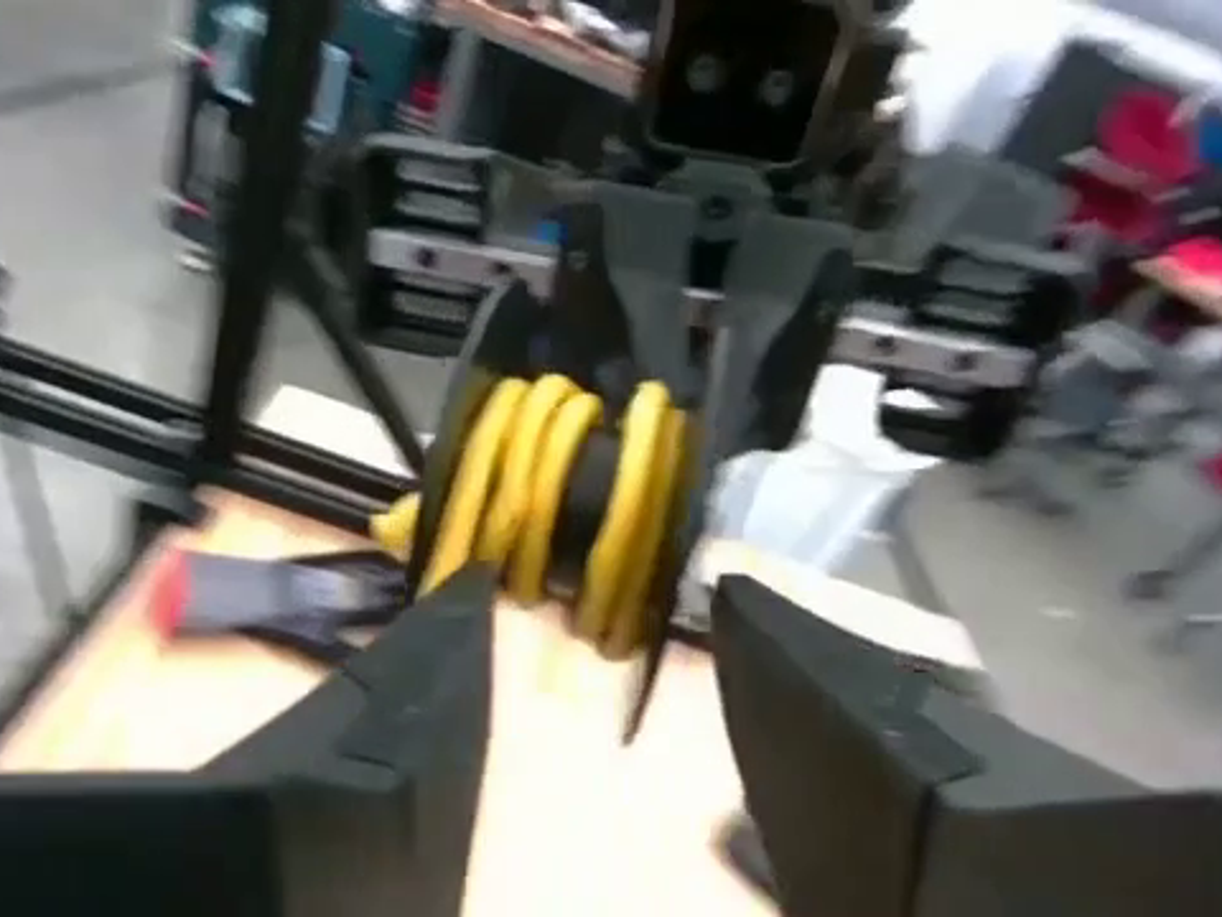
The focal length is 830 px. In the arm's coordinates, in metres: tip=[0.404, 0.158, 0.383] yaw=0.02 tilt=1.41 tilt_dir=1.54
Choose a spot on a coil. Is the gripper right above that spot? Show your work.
Coil: at (553, 497)
Where the gripper would land: below the image
Error right in the image ≈ -0.010 m
Error up in the image ≈ 0.012 m
Image right, in the arm's axes = (cos(yaw), sin(yaw)) = (cos(0.02), sin(0.02)) = (1.000, 0.020)
Image up, in the arm's axes = (-sin(yaw), cos(yaw)) = (-0.020, 1.000)
Move = error right × image right + error up × image up = -0.010 × (1.000, 0.020) + 0.012 × (-0.020, 1.000) = (-0.010, 0.012) m
Target = tip + move = (0.404, 0.158) + (-0.010, 0.012) = (0.394, 0.170) m
Distance to move = √((-0.010)² + 0.012²) = 0.016 m
Lined up (within 0.02 m)? 0.016 < 0.02, so yes
